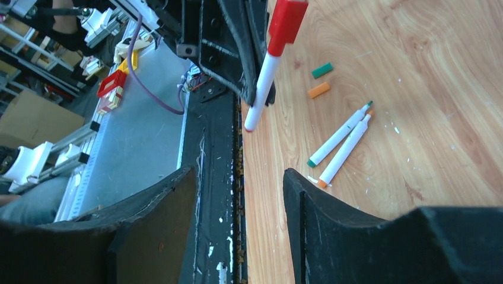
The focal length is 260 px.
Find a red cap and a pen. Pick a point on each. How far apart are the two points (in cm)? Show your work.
Red cap: pixel (289, 25), depth: about 13.3 cm
Pen: pixel (334, 140), depth: about 31.8 cm
Offset in the image plane: about 10.5 cm
Depth offset = 31.8 - 13.3 = 18.5 cm
Straight-line distance = sqrt(offset in the image plane^2 + depth offset^2) = sqrt(10.5^2 + 18.5^2) = 21.3 cm
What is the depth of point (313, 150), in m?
0.34
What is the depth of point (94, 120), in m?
0.81
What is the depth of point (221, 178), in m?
0.41
